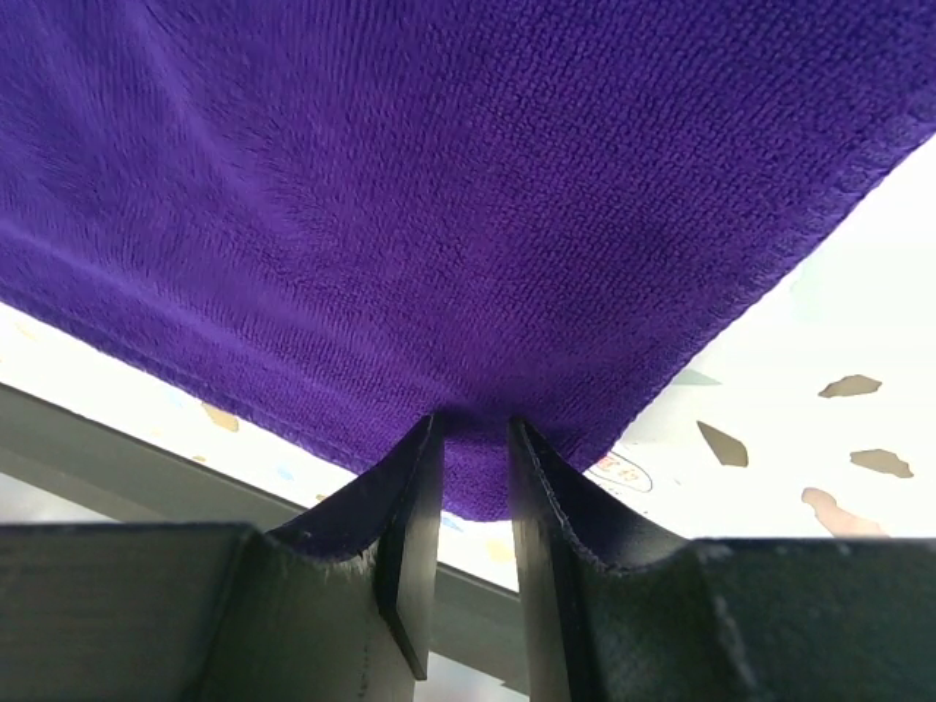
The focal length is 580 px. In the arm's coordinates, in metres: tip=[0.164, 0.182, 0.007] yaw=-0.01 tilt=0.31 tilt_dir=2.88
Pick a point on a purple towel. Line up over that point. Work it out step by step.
Purple towel: pixel (348, 218)
Spot straight below the gripper: (474, 429)
Offset right in the image ≈ -0.025 m
Offset up in the image ≈ 0.059 m
Image right, in the arm's axes = (cos(yaw), sin(yaw)) = (cos(-0.01), sin(-0.01)) = (1.000, -0.010)
Image up, in the arm's axes = (-sin(yaw), cos(yaw)) = (0.010, 1.000)
Move = offset right × image right + offset up × image up = -0.025 × (1.000, -0.010) + 0.059 × (0.010, 1.000) = (-0.024, 0.059) m
New position = tip + move = (0.164, 0.182) + (-0.024, 0.059) = (0.140, 0.241) m
Distance to move = √((-0.024)² + 0.059²) = 0.064 m
Lined up before the move (within 0.02 m)? 0.064 ≥ 0.02, so no
